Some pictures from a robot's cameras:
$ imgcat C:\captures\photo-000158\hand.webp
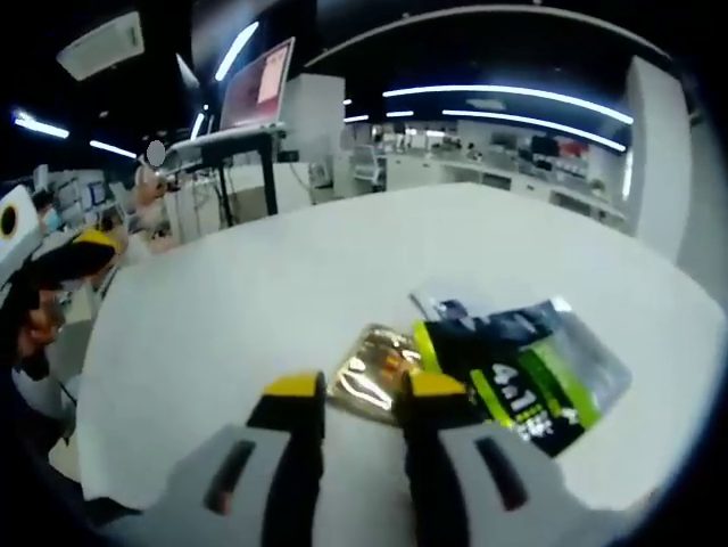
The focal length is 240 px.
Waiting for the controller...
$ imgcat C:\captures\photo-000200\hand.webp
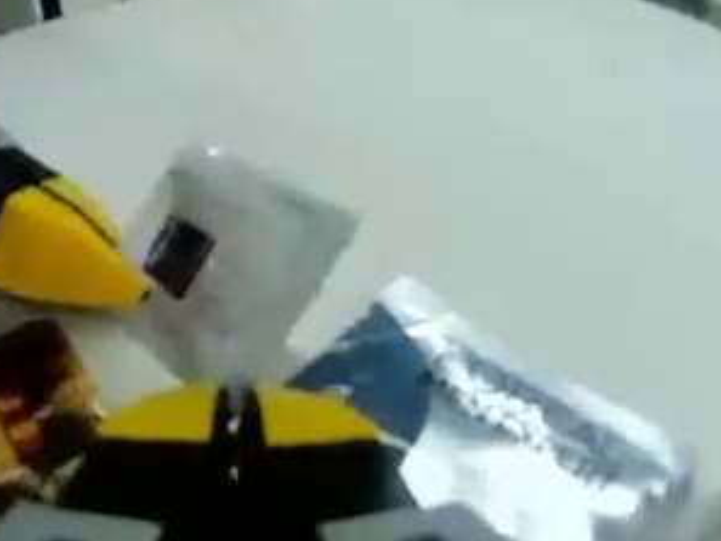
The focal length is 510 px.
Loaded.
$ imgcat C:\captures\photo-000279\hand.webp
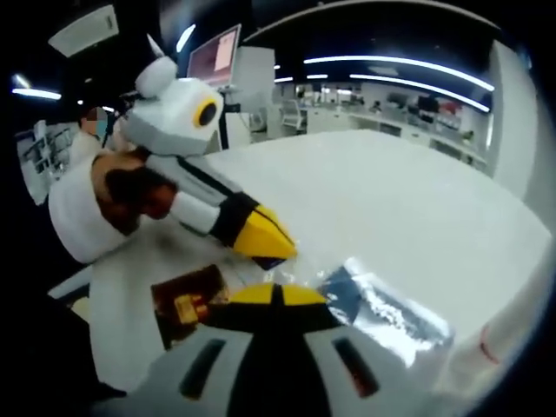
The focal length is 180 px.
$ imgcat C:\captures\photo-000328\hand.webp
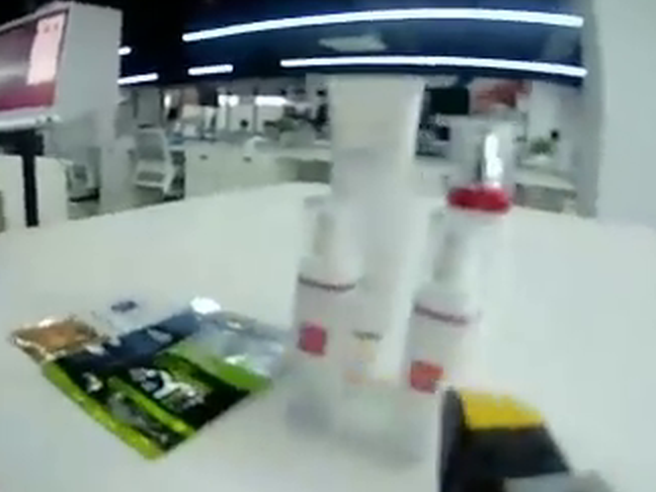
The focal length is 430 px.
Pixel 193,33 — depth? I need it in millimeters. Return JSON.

{"value_mm": 5005}

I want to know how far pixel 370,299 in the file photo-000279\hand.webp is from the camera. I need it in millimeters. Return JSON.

{"value_mm": 109}

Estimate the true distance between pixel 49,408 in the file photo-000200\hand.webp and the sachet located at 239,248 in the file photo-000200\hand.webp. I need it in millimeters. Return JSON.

{"value_mm": 72}

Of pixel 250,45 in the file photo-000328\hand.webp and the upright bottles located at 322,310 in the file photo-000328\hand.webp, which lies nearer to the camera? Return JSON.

{"value": "upright bottles located at 322,310 in the file photo-000328\\hand.webp"}

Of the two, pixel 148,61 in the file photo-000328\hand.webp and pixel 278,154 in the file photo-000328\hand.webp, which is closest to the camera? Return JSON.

{"value": "pixel 278,154 in the file photo-000328\\hand.webp"}

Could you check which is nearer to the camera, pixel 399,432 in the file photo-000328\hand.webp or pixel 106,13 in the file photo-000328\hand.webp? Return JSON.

{"value": "pixel 399,432 in the file photo-000328\\hand.webp"}

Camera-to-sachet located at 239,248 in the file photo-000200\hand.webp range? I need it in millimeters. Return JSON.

{"value_mm": 137}

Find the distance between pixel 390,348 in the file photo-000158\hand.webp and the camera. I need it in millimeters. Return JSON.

{"value_mm": 151}

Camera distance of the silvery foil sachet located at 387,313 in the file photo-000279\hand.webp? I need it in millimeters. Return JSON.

{"value_mm": 97}

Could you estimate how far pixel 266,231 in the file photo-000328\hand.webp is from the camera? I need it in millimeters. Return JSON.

{"value_mm": 673}

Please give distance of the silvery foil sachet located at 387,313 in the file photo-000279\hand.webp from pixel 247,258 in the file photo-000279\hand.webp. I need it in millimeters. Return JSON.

{"value_mm": 125}

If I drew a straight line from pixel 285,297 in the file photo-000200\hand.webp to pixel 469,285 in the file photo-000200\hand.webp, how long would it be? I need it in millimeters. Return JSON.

{"value_mm": 79}

